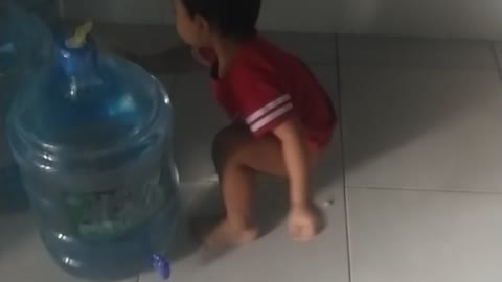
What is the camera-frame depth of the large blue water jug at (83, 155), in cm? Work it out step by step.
Opposite edges: (87, 37), (107, 278)
Physical span parallel to the image plane ≈ 34.2 cm
Span in pixels = sqrt((107 - 87)^2 + (278 - 37)^2) = 242 px
Focal length ≈ 890 px
Depth = focal length * physical span / span in pixels = 890 * 34.2 / 242 = 125.8 cm
